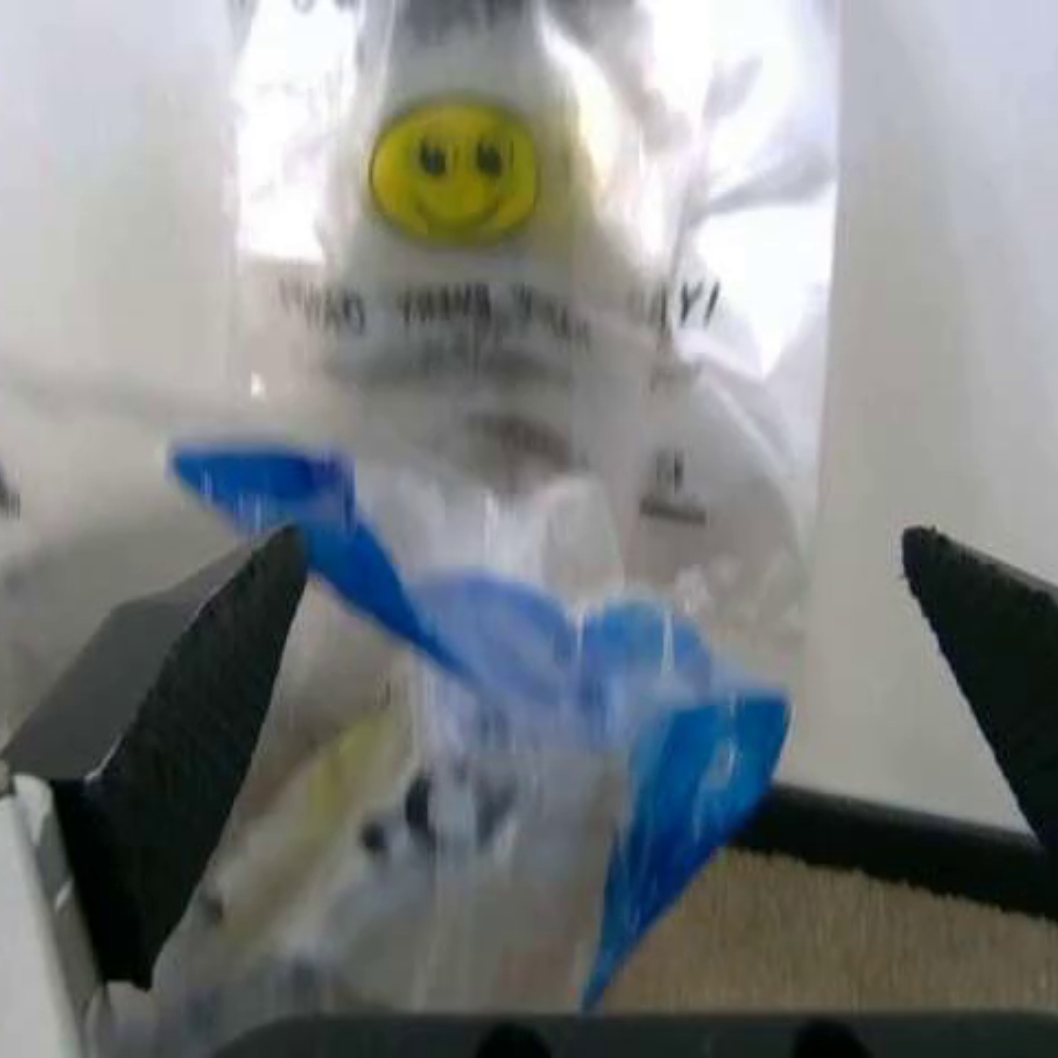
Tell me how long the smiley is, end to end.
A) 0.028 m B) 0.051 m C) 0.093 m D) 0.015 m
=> C)
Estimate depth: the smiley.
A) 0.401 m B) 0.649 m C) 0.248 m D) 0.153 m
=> A)
